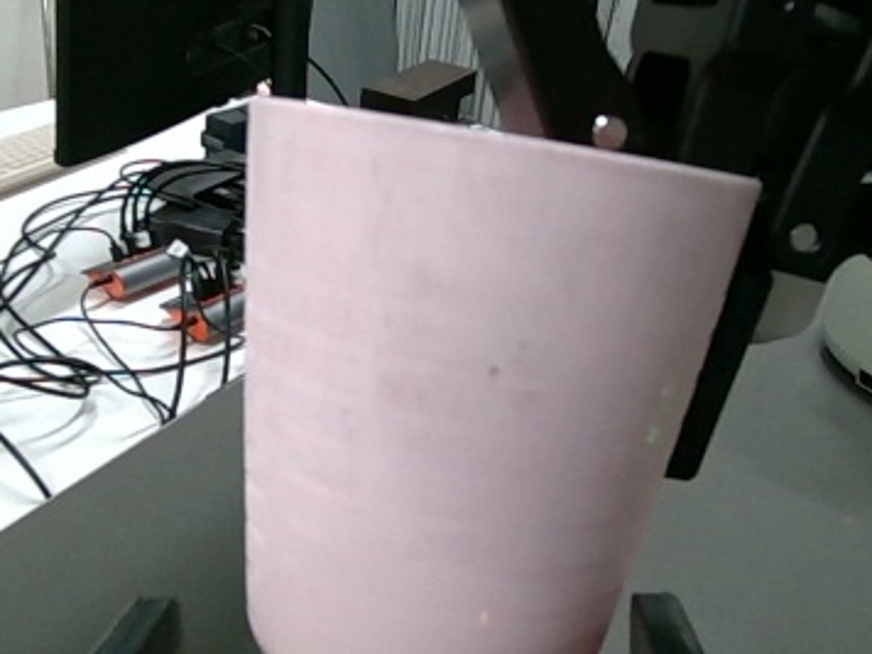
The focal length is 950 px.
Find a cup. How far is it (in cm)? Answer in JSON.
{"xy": [461, 427], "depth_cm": 11.9}
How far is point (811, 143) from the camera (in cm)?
14.4
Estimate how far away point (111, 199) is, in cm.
112.6
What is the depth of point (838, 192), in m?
0.15
